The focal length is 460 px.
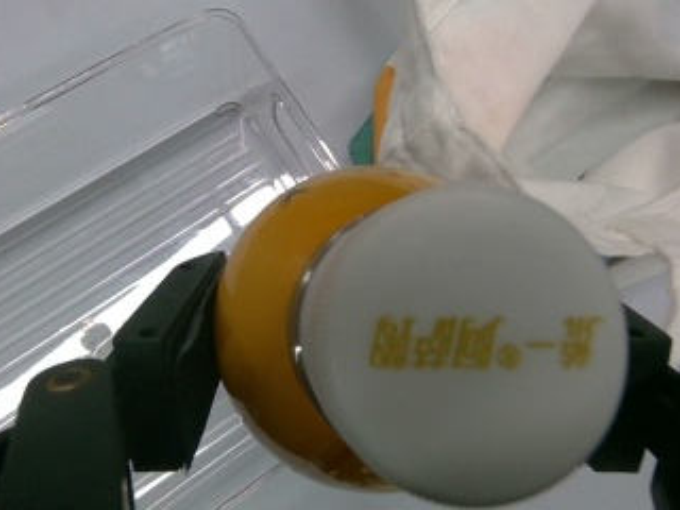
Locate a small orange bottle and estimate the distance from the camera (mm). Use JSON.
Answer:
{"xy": [268, 319], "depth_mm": 74}

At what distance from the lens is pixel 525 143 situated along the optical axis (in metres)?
0.275

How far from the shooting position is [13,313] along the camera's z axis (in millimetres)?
218

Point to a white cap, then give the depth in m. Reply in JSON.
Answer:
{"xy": [464, 341], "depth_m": 0.051}

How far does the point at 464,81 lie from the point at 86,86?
0.631 feet

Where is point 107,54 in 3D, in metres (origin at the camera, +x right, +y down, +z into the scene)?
(-0.126, -0.108, 0.243)

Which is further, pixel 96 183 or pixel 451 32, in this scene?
pixel 96 183

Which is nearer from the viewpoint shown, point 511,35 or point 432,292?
point 432,292

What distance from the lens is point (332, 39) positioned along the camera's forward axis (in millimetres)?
264

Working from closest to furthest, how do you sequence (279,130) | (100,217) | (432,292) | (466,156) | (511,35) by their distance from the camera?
(432,292) < (466,156) < (511,35) < (100,217) < (279,130)

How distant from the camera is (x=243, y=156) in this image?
0.247 meters

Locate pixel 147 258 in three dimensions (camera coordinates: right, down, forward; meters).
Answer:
(-0.099, 0.002, 0.232)

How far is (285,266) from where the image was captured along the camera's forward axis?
0.076 metres

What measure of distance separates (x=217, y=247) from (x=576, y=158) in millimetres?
217

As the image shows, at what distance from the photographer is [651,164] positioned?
232 mm

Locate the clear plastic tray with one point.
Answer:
(71, 224)

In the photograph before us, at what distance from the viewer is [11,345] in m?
0.216

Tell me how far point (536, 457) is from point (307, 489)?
212 millimetres

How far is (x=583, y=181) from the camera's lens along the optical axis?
0.221 metres

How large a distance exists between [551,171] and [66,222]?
10.63 inches
